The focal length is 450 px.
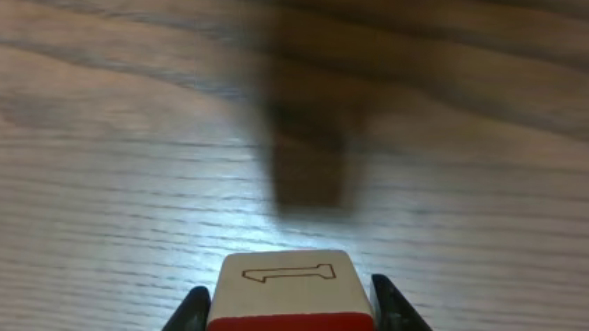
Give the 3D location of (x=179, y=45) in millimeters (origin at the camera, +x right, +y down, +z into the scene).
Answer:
(-32, -34, 125)

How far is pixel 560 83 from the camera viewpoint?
0.403 ft

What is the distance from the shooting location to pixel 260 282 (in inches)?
3.56

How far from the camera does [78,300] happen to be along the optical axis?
14.9 cm

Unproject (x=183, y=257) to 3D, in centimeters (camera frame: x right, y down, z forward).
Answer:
(-3.5, 2.9, 14.3)

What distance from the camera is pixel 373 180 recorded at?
13.3cm

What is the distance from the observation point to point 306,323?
0.255ft

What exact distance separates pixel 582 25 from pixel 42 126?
154 millimetres

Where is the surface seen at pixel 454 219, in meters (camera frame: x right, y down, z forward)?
(0.047, 0.016, 0.135)

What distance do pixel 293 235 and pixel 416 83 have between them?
0.06m

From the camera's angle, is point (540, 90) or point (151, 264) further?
point (151, 264)

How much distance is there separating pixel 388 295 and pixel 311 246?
0.06 metres

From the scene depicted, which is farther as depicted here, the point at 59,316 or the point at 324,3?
the point at 59,316

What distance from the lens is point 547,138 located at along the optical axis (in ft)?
0.42

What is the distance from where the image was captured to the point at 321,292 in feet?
0.28

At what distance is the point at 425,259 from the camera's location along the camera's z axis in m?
0.14

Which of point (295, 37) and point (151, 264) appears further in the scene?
point (151, 264)

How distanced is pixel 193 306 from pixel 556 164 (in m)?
0.11

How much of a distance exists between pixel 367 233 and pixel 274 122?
0.04m

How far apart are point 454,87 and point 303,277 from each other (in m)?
0.07

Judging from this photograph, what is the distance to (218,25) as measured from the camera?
12.3 cm
